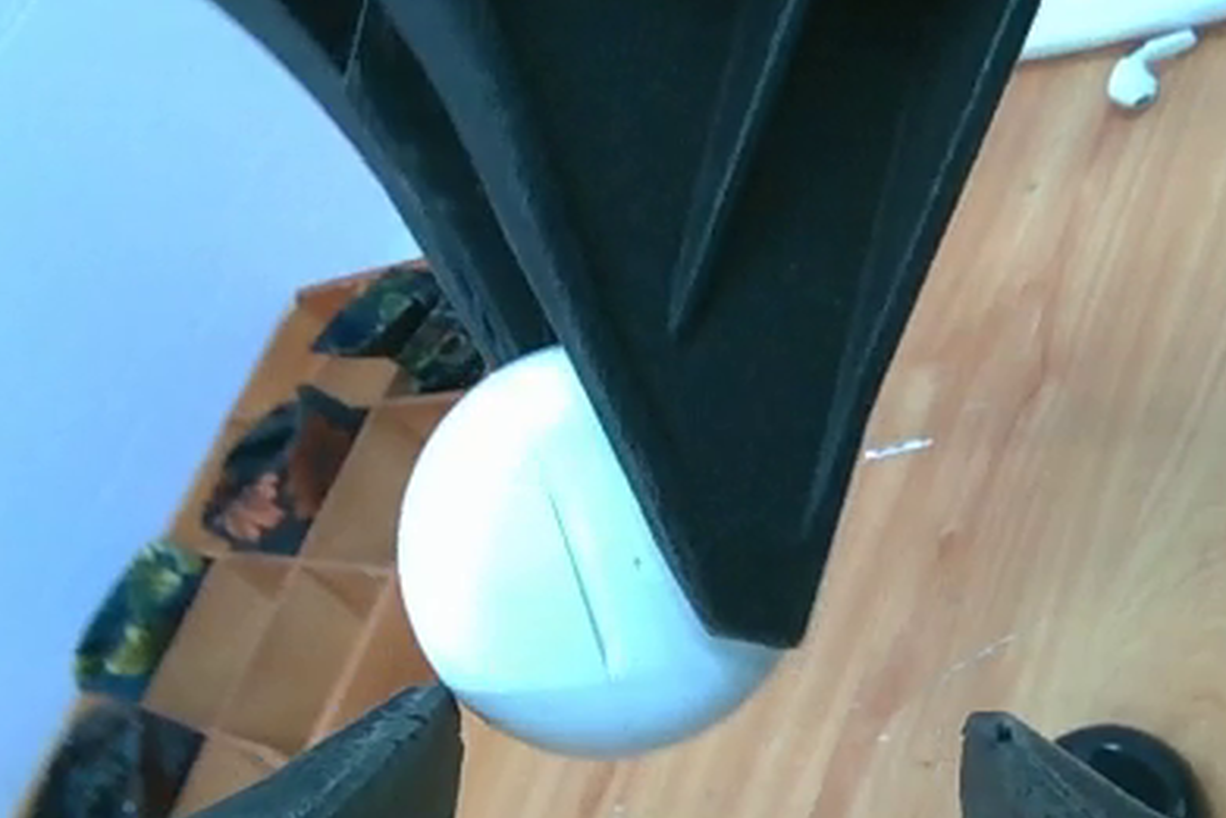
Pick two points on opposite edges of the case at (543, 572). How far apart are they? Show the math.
True span ≈ 4.5 cm
Edge pixels: (438, 427), (668, 745)
Apparent span = √((668 - 438)² + (745 - 427)²) = 392 px
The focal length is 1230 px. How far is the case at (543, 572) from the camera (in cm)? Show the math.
Distance = focal length · true span / apparent span = 1230 · 4.5 / 392 = 14.1 cm
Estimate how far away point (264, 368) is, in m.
0.710
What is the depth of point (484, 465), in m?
0.134
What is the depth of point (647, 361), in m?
0.127
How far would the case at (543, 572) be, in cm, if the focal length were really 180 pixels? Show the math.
Distance = focal length · true span / apparent span = 180 · 4.5 / 392 = 2.1 cm
